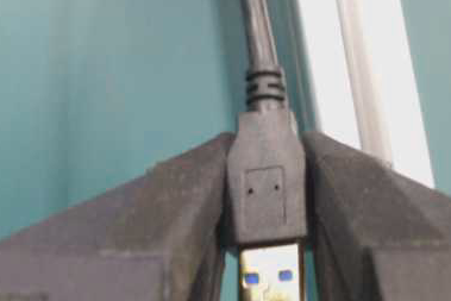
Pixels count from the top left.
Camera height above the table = 231 mm
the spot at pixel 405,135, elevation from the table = 26 mm
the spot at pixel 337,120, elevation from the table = 25 mm
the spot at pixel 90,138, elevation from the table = 0 mm
